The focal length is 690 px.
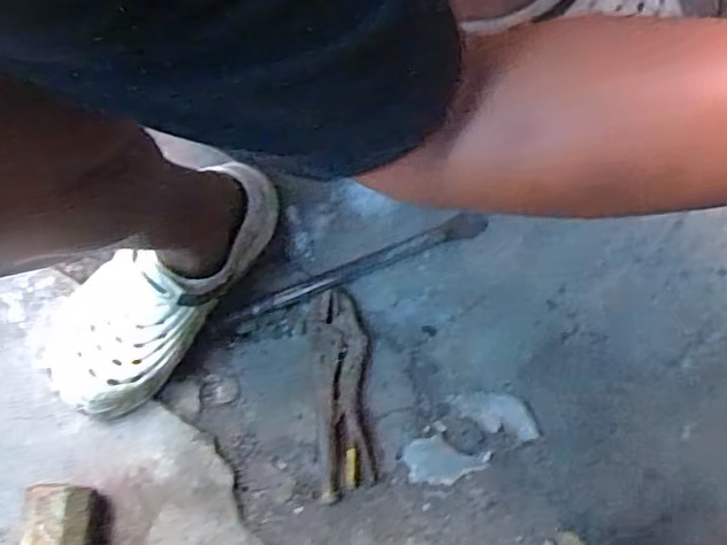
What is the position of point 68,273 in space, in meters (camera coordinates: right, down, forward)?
(-0.313, 0.001, 0.726)

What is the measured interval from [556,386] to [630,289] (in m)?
0.129

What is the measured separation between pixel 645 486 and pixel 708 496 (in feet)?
0.190

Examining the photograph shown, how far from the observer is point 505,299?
0.722m

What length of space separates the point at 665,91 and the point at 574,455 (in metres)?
0.479

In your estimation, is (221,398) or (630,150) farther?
(221,398)

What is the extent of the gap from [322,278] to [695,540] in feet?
1.444

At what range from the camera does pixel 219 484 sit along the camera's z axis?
674 mm

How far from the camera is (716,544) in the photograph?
0.659 metres

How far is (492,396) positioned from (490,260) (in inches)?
5.54

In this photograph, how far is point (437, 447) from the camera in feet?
2.264

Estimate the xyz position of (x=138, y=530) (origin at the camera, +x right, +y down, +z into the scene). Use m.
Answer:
(-0.211, 0.242, 0.642)

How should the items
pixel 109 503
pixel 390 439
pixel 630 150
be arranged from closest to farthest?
pixel 630 150, pixel 109 503, pixel 390 439

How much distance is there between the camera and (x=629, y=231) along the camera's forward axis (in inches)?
28.88

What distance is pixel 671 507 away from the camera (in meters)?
0.669

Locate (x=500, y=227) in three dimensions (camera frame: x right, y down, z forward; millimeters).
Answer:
(145, -48, 733)

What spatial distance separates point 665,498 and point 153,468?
496 millimetres

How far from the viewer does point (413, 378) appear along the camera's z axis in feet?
2.331

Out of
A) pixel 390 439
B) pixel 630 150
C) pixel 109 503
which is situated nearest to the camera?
pixel 630 150

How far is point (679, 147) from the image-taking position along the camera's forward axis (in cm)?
28.9

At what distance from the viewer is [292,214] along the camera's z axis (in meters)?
0.739

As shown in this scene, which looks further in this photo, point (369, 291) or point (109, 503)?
point (369, 291)

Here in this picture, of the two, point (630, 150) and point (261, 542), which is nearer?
point (630, 150)
